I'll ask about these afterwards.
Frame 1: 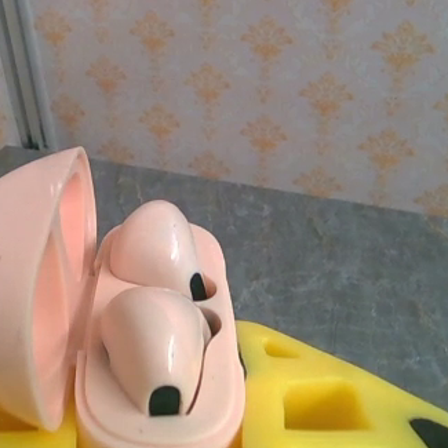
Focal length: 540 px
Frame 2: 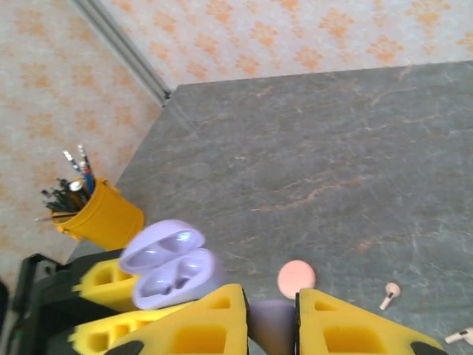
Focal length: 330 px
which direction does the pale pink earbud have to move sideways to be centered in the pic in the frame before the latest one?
right
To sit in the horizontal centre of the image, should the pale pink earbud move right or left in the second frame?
left
